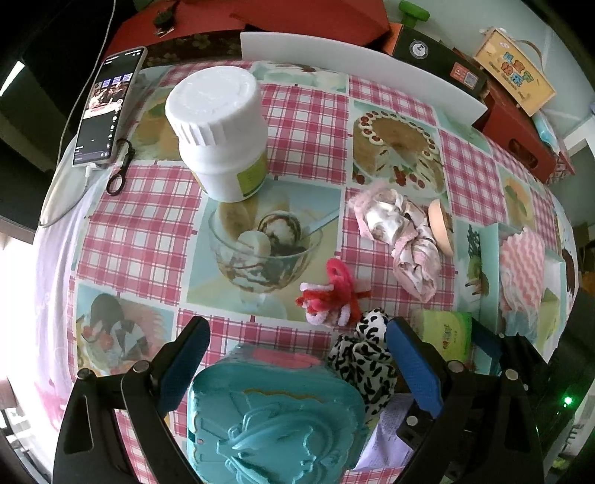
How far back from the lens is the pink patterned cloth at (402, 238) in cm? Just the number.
16.6
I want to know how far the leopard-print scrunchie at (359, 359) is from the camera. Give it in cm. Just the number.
12.4
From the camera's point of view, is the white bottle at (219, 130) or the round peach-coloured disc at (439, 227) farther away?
round peach-coloured disc
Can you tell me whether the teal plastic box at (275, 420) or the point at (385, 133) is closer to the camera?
teal plastic box at (275, 420)
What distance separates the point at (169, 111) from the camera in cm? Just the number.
8.3
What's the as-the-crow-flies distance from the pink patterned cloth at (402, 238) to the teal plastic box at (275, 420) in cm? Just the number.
15.3
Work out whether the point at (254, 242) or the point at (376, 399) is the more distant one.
point at (254, 242)
